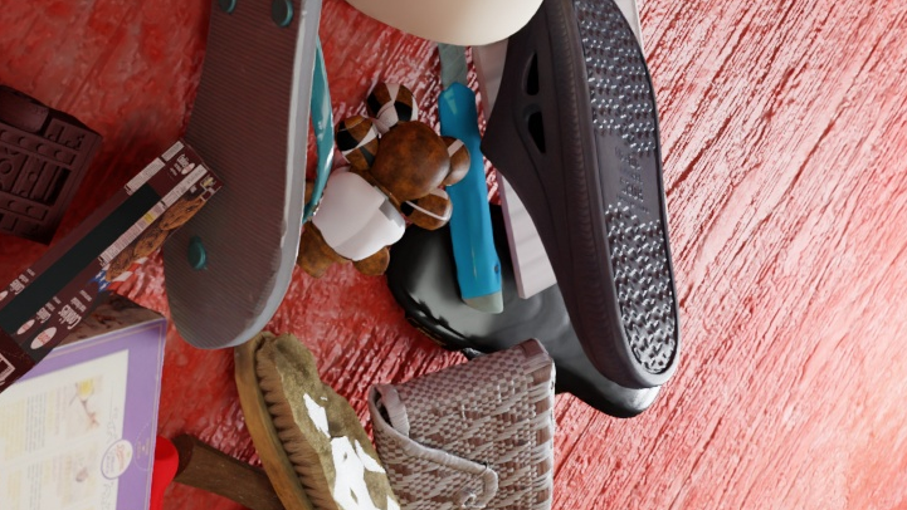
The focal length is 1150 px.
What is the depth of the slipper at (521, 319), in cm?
81.0
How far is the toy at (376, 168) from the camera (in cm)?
67.0
